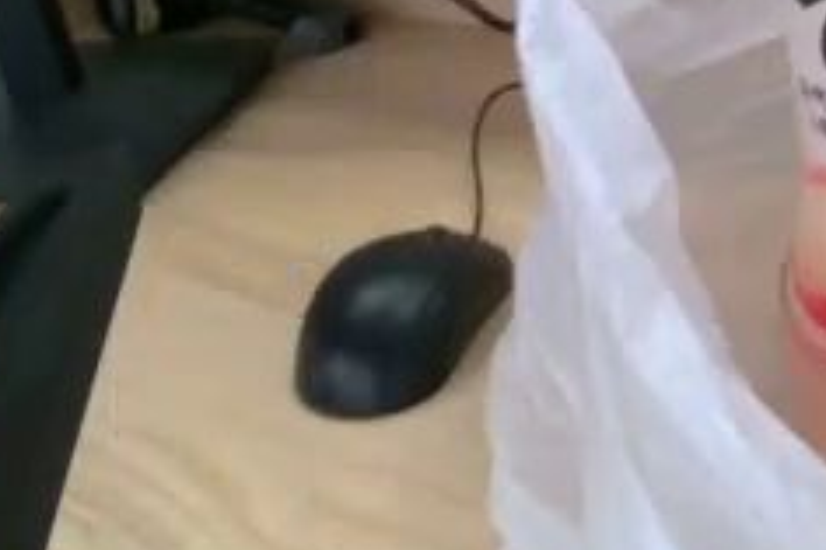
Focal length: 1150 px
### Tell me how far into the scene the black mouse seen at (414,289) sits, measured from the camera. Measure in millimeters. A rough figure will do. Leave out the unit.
367

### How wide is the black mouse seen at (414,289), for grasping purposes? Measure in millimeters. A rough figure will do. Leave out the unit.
52

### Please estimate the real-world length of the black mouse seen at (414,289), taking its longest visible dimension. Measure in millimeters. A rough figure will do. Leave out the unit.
75

